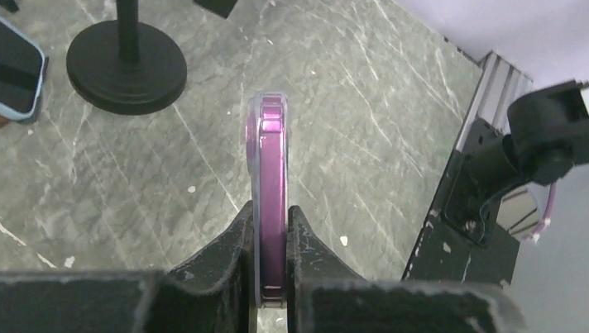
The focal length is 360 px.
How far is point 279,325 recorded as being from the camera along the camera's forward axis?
0.166 ft

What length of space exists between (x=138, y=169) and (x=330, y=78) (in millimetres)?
263

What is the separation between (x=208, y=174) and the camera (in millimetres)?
346

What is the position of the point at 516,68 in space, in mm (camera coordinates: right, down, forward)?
(400, -176, 641)

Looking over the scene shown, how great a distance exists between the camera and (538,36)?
0.587 meters

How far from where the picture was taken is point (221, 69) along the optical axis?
1.341 ft

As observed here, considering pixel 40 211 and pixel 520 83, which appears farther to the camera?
pixel 520 83

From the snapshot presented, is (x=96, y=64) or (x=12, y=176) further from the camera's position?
(x=96, y=64)

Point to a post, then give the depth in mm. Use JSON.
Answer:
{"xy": [126, 62], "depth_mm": 349}

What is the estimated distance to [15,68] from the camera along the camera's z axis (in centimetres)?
28.8

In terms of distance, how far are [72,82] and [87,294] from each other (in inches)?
14.44

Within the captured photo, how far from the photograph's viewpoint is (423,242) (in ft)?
1.308

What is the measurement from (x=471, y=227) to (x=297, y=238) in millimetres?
382

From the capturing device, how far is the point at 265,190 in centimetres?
10.7

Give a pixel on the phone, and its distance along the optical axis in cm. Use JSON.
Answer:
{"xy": [270, 157], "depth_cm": 10.7}

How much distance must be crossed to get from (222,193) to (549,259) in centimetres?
42.4

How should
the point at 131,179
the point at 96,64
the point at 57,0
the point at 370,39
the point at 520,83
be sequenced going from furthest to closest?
the point at 520,83 > the point at 370,39 > the point at 57,0 > the point at 96,64 > the point at 131,179

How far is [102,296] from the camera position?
1.31 inches

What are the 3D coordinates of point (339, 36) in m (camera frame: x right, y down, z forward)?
(0.064, -0.185, 0.509)
